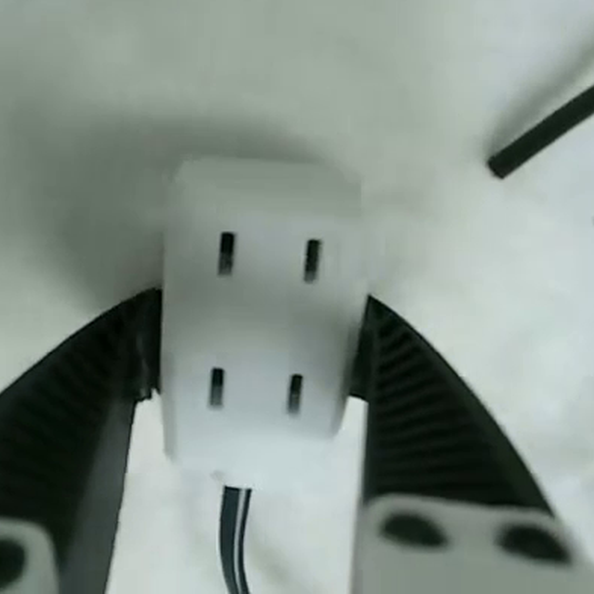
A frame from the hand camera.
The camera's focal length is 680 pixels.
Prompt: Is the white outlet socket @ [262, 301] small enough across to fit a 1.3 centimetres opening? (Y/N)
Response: N.

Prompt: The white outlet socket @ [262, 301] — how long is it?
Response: Somewhere around 5.6 centimetres.

